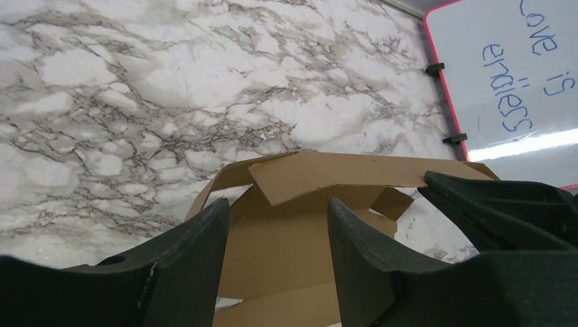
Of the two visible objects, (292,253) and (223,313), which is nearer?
(223,313)

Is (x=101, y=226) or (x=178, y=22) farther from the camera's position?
(x=178, y=22)

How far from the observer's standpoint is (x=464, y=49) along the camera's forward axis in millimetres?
595

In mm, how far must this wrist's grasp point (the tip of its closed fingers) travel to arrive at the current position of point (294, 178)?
41

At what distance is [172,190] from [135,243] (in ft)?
0.20

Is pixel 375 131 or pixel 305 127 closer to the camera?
pixel 305 127

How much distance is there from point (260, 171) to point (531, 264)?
170 mm

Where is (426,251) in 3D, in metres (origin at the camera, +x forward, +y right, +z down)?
(0.494, 0.226, 0.143)

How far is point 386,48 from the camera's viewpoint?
56.3 centimetres

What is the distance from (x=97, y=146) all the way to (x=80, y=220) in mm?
69

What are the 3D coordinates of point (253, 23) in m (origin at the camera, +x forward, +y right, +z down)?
(0.406, -0.053, -0.198)

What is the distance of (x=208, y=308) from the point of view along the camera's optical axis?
109 mm

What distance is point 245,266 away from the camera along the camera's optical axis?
319mm

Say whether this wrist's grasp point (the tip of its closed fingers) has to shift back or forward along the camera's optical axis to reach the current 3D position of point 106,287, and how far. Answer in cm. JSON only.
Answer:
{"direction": "back", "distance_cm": 10.1}

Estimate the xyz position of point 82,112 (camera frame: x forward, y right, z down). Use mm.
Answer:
(275, -197, -52)

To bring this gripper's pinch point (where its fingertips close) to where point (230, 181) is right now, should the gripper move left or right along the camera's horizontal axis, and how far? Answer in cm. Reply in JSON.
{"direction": "left", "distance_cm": 4.3}

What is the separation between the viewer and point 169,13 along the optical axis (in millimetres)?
343

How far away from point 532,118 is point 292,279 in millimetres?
544

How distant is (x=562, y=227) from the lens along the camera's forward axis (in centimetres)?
17.0

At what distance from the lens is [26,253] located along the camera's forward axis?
0.767 feet

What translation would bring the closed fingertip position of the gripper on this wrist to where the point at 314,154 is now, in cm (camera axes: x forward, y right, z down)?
(5.8, 2.3, -2.8)

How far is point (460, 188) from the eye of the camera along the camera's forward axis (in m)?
0.20

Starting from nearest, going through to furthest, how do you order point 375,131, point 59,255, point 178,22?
point 59,255 < point 178,22 < point 375,131

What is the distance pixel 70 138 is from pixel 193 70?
14.6cm

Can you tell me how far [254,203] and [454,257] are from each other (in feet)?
1.36

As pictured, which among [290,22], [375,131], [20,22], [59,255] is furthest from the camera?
[375,131]

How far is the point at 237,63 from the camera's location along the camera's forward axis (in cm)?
37.8
